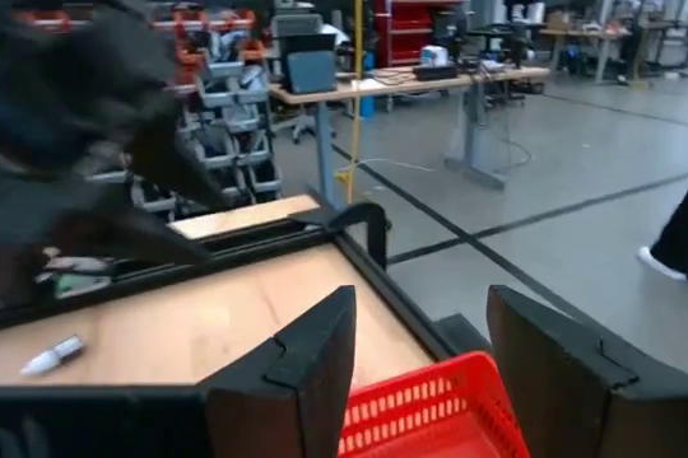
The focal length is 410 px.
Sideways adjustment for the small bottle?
31.4 centimeters left.
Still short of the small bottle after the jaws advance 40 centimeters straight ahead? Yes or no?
No.
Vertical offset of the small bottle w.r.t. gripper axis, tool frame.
19.1 centimeters down.
